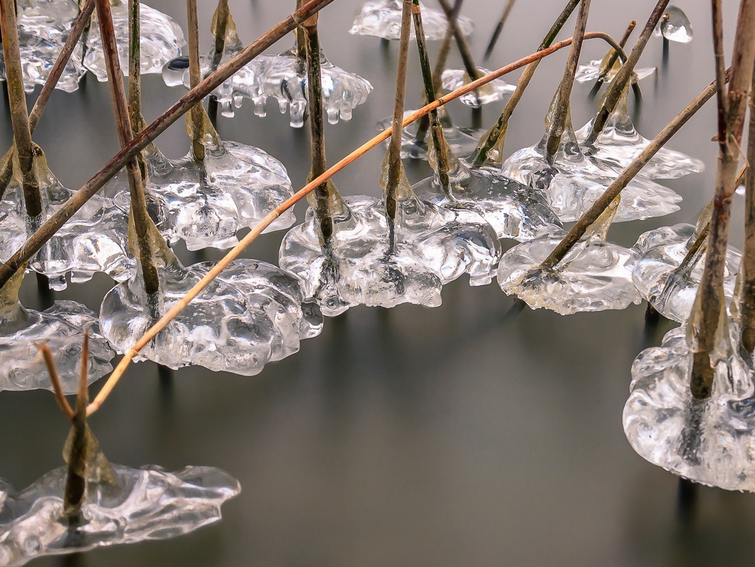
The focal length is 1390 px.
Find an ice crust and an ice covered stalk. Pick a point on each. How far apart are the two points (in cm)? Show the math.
Ice crust: at (382, 265), depth ≈ 55.7 cm
Ice covered stalk: at (569, 75), depth ≈ 58.8 cm
Gap across the image ≈ 11.1 cm
Depth gap = 58.8 - 55.7 = 3.1 cm
Distance = √(gap across the image² + depth gap²) = √(11.1² + 3.1²) = 11.5 cm
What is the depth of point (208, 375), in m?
0.525
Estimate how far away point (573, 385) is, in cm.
53.7
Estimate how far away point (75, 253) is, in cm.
55.4
